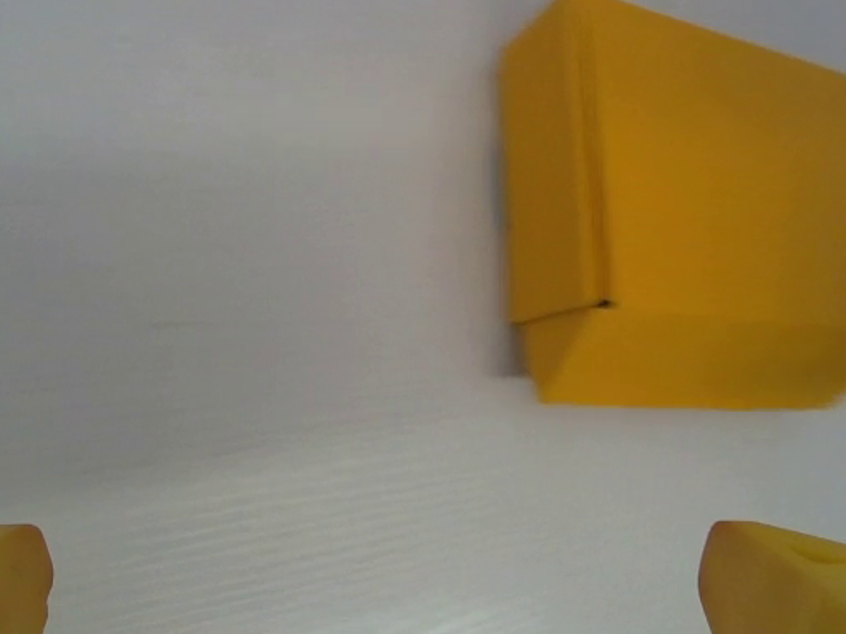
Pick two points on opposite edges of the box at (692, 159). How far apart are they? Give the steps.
Real span ≈ 12.2 cm
Edge pixels: (692, 25), (692, 405)
Span in pixels = 405 - 25 = 380 px
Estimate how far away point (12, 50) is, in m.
0.175
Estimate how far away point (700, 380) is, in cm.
21.1
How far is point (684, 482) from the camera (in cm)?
24.0
